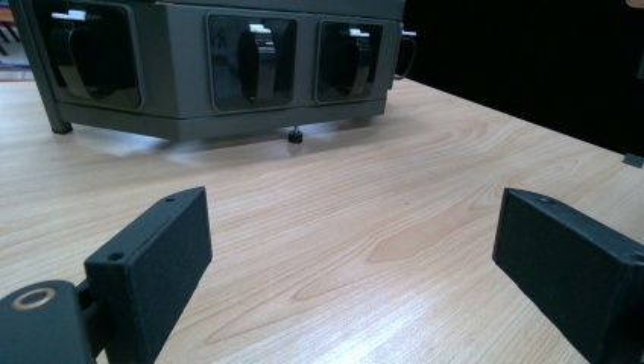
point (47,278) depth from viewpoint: 18.9cm
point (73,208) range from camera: 24.7cm
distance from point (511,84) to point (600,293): 124.2cm
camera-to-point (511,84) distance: 110.5cm
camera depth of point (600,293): 6.6cm
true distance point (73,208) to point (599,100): 121.9cm
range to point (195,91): 30.4cm
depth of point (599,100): 93.2cm
